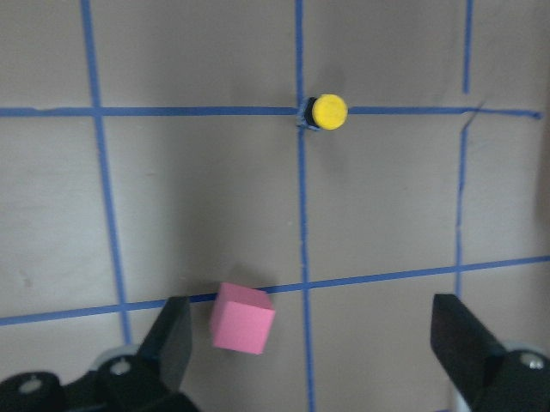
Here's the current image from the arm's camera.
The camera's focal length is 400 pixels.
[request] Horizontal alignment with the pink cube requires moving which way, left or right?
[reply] left
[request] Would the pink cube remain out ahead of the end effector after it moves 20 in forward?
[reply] No.
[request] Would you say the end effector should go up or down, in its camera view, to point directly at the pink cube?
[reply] down
